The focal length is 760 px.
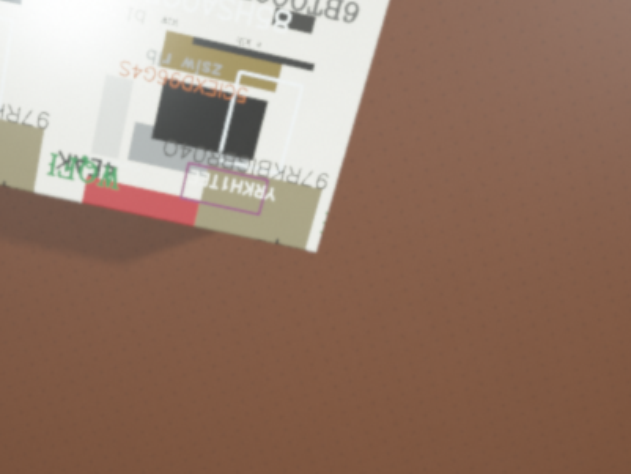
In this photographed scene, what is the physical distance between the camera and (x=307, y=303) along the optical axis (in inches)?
16.07

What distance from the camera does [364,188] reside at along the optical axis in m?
0.395

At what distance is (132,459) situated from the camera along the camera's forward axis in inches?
16.48

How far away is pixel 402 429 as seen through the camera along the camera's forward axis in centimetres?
44.1

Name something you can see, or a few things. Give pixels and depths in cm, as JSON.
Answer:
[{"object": "box", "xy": [178, 38], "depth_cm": 28.6}]

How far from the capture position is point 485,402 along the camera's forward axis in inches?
17.47

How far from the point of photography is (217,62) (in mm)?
292

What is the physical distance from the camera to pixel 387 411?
0.436m
